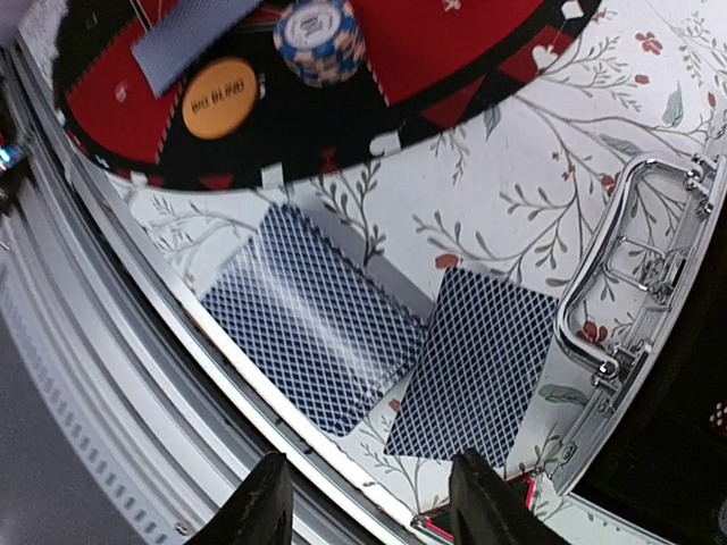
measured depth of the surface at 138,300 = 0.209 m
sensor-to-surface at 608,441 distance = 0.121 m
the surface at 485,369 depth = 0.160 m
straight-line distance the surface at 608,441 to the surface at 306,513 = 0.156 m
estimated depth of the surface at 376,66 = 0.177 m
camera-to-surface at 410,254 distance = 0.172 m
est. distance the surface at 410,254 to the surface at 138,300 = 0.165 m
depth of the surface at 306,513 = 0.182 m
